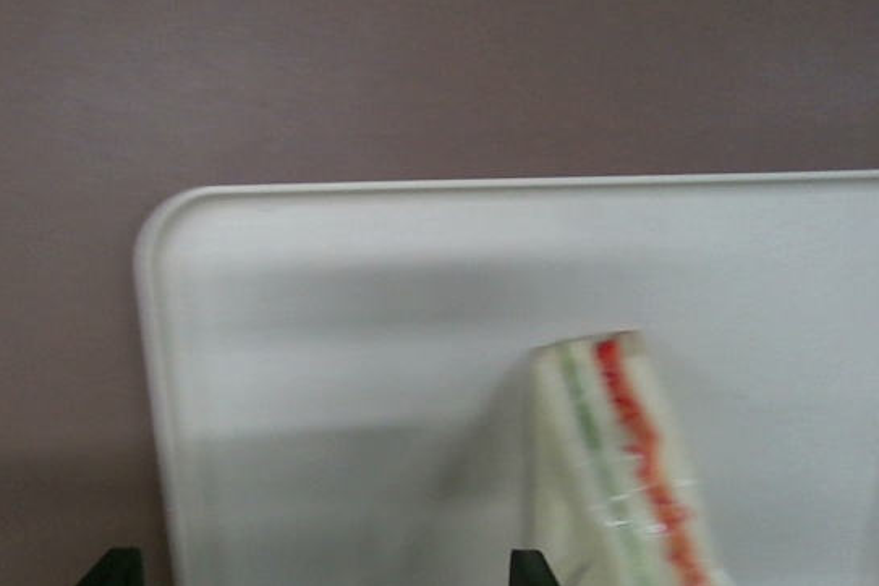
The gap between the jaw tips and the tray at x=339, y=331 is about 13.8 cm.
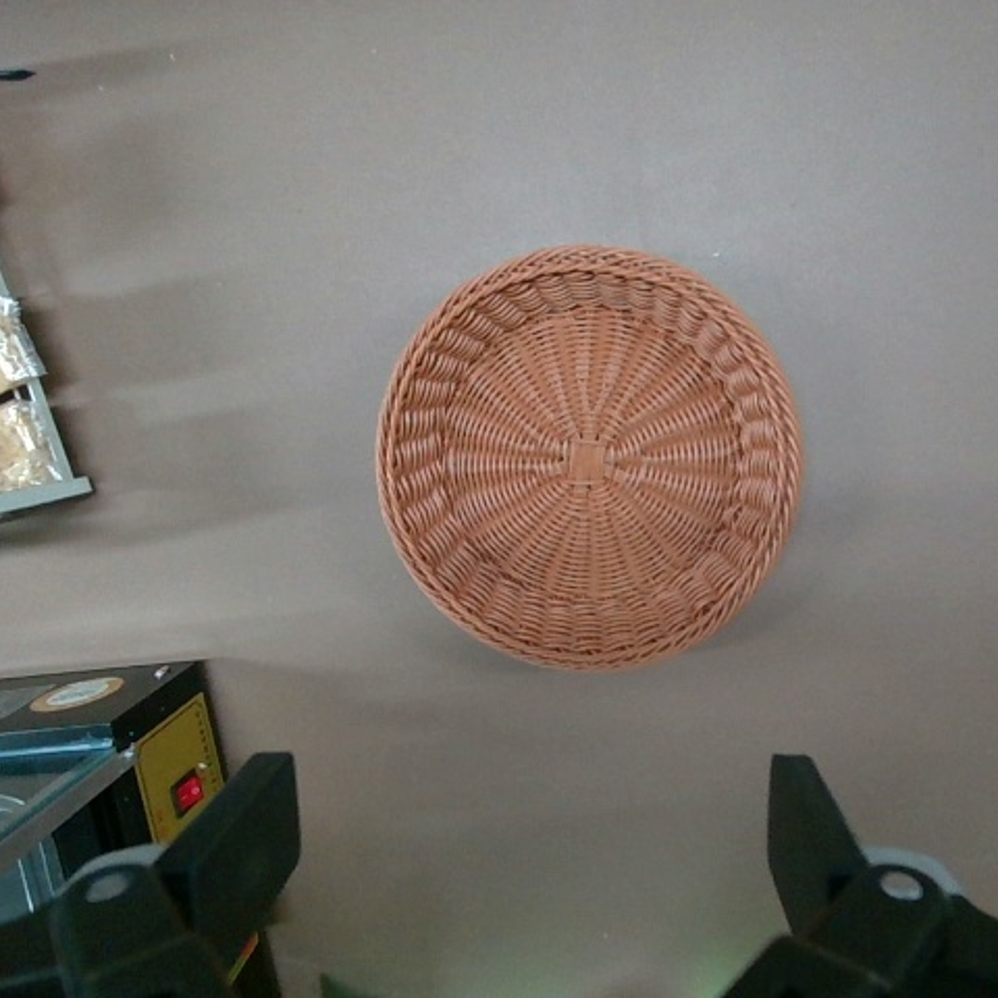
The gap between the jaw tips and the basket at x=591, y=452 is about 44.1 cm.
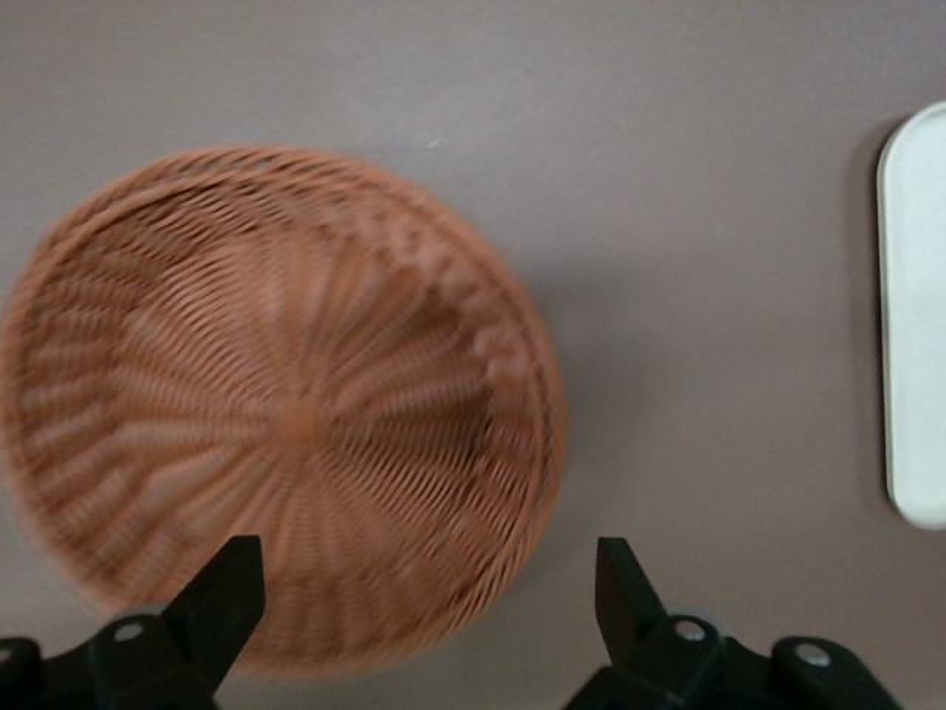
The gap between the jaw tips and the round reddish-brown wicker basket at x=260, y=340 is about 20.5 cm.
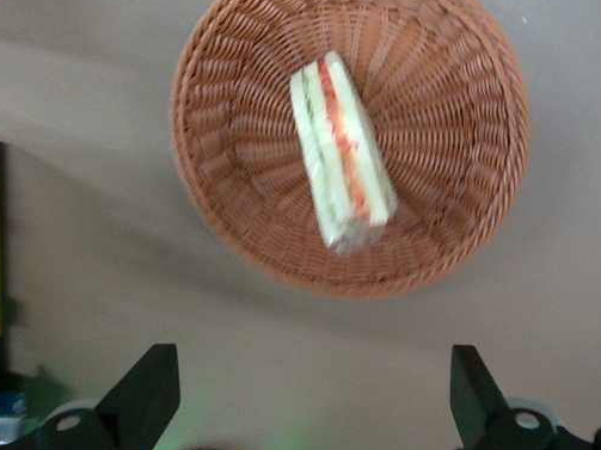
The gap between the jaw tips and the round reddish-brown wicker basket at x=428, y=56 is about 29.0 cm.
